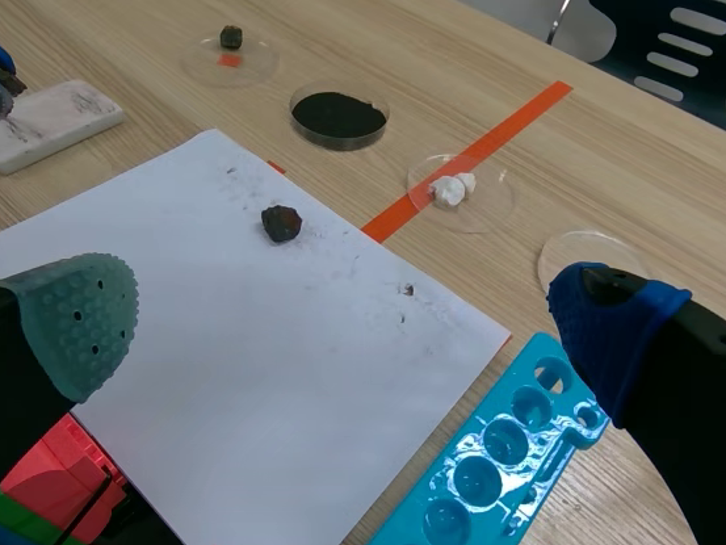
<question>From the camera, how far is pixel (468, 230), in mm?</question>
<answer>392 mm</answer>
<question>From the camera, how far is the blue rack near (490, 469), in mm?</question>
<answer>267 mm</answer>
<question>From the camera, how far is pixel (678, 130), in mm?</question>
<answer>504 mm</answer>
